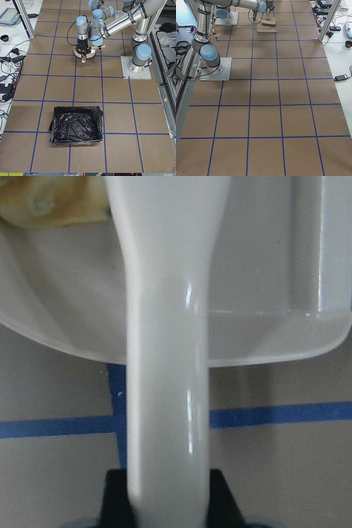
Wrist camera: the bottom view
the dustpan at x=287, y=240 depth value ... 0.194 metres
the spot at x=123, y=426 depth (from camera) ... 0.237 metres
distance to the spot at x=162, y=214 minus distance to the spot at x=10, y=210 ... -0.047 metres
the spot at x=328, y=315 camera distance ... 0.205 metres
